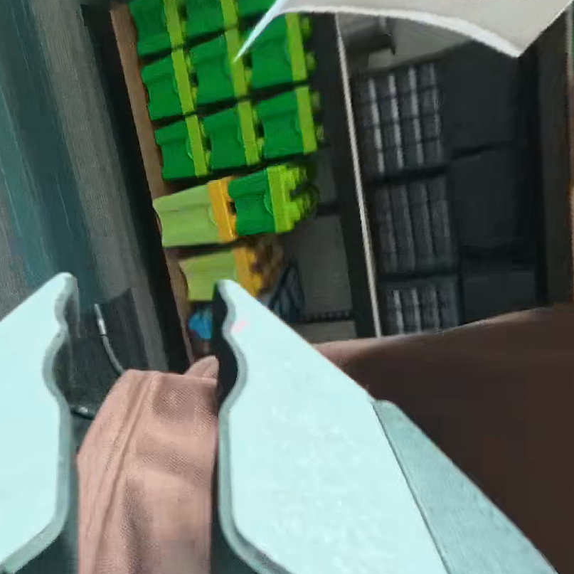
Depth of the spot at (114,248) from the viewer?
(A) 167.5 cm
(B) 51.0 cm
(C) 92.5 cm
A
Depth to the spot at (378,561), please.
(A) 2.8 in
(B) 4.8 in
A
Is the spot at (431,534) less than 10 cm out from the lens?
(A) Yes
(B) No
A
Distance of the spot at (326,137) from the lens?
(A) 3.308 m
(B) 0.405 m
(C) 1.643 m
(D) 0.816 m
C
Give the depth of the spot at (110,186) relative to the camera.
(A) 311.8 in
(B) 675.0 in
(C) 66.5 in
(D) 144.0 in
C
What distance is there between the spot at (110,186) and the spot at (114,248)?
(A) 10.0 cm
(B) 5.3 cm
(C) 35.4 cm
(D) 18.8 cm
D
